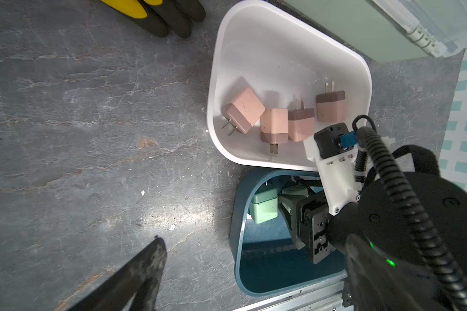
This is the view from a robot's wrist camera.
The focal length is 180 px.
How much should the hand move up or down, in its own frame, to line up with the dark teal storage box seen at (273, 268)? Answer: 18.7 centimetres down.
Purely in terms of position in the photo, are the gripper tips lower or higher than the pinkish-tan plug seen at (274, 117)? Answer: Lower.
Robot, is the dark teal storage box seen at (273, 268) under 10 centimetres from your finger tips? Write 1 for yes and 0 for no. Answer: 0
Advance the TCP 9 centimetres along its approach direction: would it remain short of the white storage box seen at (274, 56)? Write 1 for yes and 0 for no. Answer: 1
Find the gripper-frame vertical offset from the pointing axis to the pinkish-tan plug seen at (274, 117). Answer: 2.0 centimetres up.
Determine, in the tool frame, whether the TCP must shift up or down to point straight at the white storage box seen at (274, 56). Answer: Up.
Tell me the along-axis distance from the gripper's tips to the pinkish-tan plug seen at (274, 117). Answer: 17.4 centimetres.
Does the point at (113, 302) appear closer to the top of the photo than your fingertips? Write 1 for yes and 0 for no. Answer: 0.
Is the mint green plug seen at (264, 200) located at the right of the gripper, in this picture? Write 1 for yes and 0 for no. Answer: 1
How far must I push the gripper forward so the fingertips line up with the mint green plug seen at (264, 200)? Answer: 14.6 centimetres.
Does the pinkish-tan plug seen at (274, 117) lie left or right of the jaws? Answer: Right.
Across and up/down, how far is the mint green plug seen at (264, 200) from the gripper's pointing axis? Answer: 1.8 centimetres right / 9.3 centimetres down.
